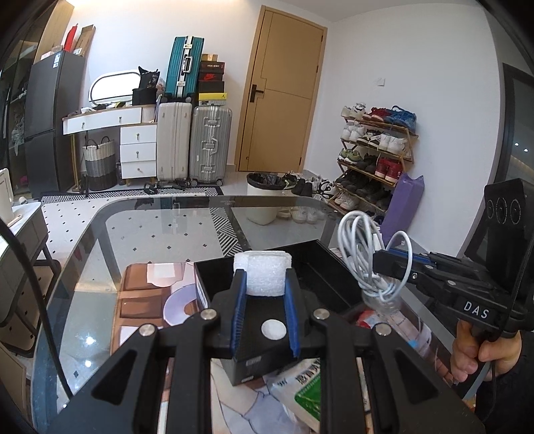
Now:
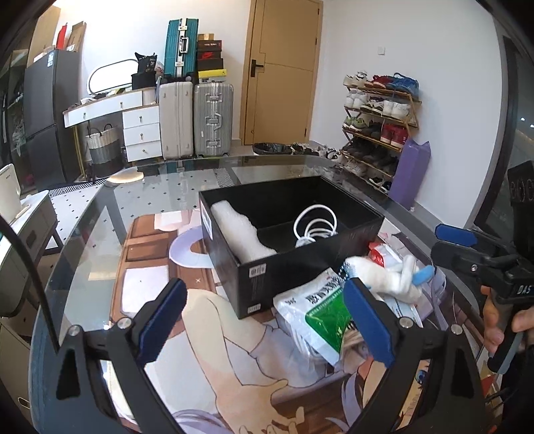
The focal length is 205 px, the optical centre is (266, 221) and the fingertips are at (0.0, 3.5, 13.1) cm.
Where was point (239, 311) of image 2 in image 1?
[234, 381]
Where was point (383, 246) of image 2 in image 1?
[373, 316]
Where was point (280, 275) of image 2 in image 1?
[273, 359]
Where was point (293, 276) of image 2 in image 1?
[285, 357]
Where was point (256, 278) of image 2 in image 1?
[251, 365]
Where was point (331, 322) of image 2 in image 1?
[317, 400]
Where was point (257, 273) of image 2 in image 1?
[252, 362]
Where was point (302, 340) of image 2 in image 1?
[292, 412]
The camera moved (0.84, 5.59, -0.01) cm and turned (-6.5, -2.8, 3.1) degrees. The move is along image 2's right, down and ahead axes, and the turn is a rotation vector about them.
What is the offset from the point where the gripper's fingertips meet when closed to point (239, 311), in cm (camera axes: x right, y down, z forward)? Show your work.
Same point in image 1: (234, 381)
Lens distortion: too large to triangulate
Estimated depth: about 16.5 cm
Right of the camera: about -2.3 cm
Down from the camera: about 7.7 cm
From the fingertips = (right, down, depth) - fingertips = (-2.3, 7.7, 16.5) - (0.0, 3.5, 13.1) = (-2.3, 4.2, 3.4) cm
Would the fingertips close on that exact spot? no
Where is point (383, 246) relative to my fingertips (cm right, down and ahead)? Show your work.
Same point in image 1: (373, 316)
Lens distortion: too large to triangulate
Estimated depth: about 20.6 cm
Right of the camera: about 13.4 cm
Down from the camera: about 2.8 cm
From the fingertips = (right, down, depth) - fingertips = (13.4, 2.8, 20.6) - (0.0, 3.5, 13.1) = (13.4, -0.7, 7.5) cm
Would the fingertips close on that exact spot? no
